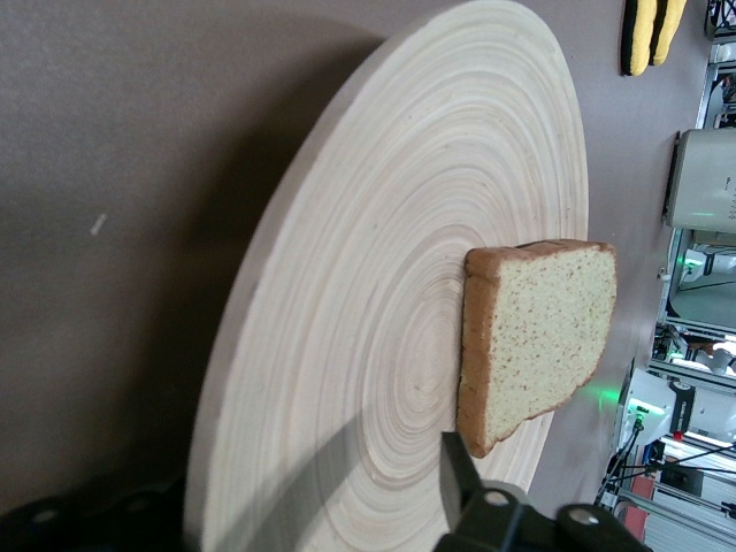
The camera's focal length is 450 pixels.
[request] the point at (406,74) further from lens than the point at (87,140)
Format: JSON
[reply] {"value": true}
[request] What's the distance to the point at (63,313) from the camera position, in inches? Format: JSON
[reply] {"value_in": 3.8}
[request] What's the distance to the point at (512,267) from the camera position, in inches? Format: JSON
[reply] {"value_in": 8.9}
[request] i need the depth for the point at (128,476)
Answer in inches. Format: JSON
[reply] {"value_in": 4.5}
